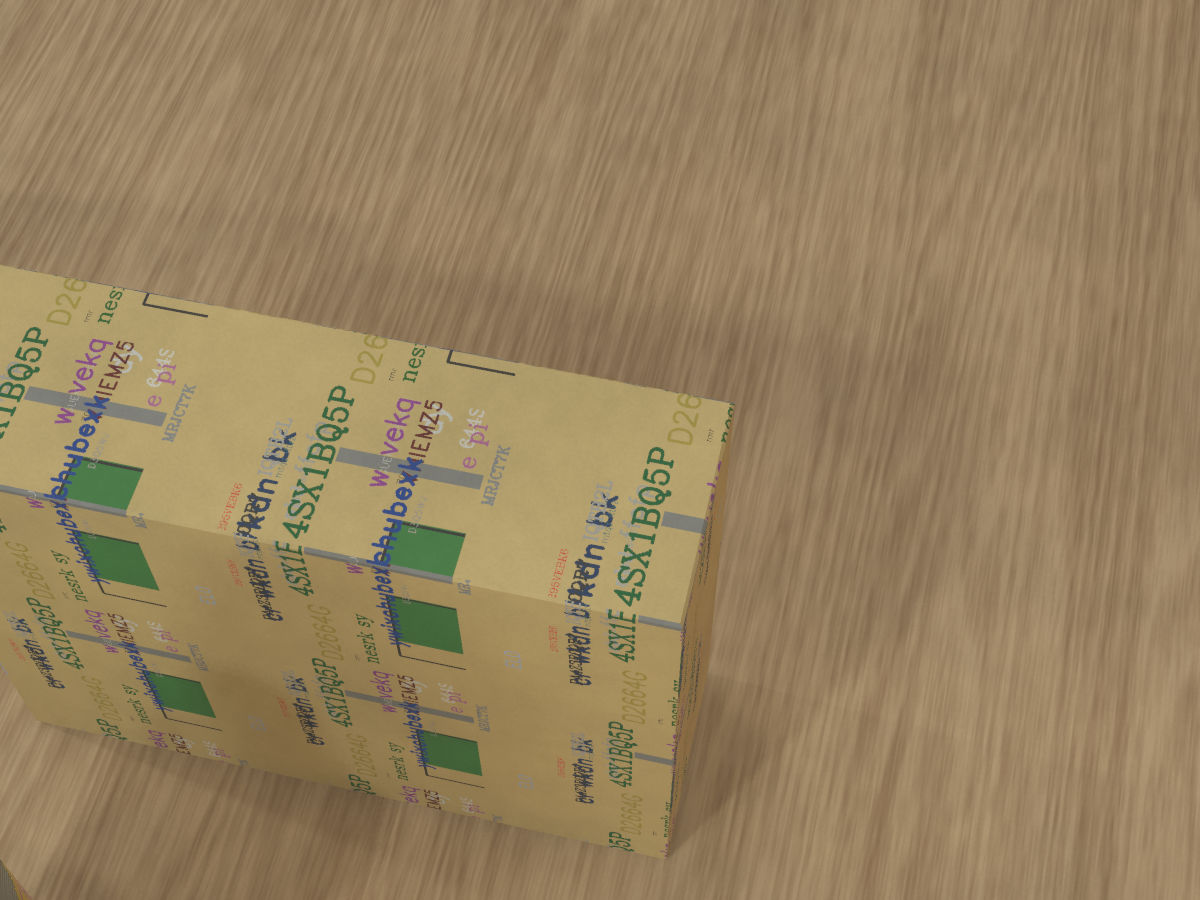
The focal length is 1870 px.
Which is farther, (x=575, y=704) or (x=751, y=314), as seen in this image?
(x=751, y=314)

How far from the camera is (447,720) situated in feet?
1.661

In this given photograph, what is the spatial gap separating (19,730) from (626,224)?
0.906 ft

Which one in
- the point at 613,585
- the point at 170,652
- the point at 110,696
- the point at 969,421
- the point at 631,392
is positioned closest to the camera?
the point at 613,585

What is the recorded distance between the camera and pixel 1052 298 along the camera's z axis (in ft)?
2.193

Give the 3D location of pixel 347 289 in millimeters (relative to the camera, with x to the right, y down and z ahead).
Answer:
(-91, -58, 672)

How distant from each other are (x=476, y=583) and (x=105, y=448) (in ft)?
0.323

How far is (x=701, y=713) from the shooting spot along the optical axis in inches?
23.01

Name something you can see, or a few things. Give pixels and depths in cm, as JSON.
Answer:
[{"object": "box", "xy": [357, 557], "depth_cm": 43.7}]

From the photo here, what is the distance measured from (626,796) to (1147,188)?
1.066 feet

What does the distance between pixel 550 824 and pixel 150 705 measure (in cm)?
12.3

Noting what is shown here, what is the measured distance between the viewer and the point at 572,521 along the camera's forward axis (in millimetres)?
442

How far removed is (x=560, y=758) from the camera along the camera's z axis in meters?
0.511

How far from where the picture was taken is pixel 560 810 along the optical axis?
1.786 ft

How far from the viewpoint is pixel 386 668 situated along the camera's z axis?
486 mm

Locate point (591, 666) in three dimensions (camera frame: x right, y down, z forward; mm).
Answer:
(-2, 53, 456)

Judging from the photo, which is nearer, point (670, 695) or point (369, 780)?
point (670, 695)

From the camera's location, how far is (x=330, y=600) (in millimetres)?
458
